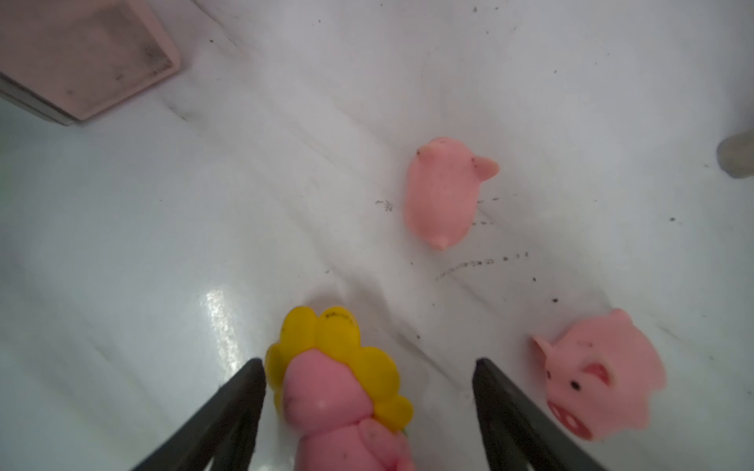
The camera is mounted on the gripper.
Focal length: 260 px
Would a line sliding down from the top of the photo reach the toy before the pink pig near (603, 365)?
yes

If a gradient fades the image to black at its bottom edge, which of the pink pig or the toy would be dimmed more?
the pink pig

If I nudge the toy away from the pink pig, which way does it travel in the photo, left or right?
left

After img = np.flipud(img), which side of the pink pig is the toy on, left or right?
left

